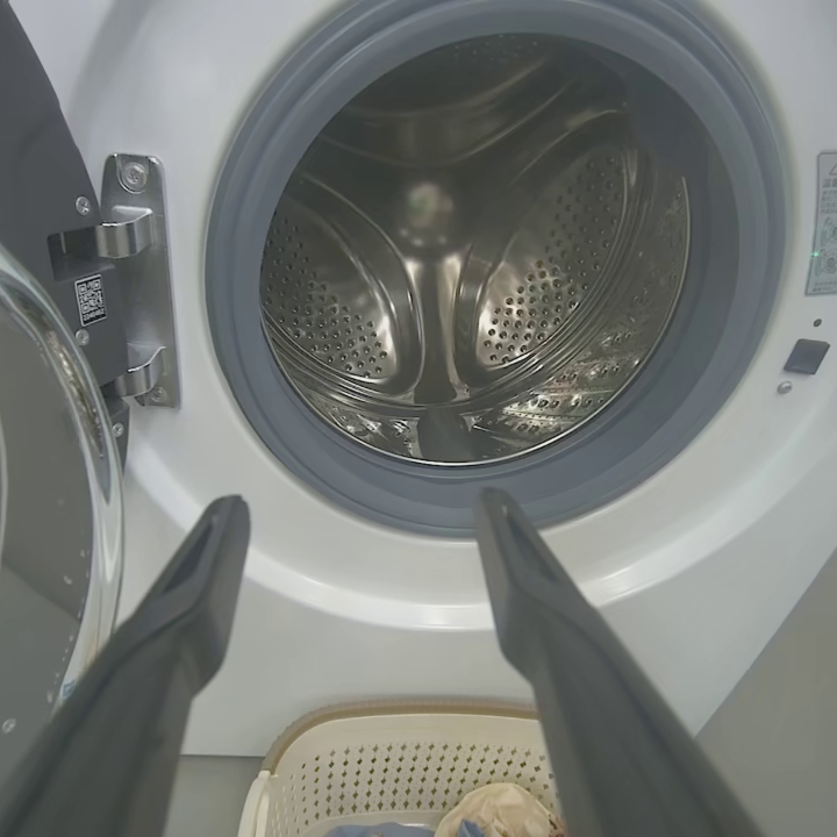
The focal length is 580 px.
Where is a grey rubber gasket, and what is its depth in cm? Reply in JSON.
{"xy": [410, 495], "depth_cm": 41.2}
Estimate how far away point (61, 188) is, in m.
0.229
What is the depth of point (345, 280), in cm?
66.0
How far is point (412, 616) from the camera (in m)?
0.440
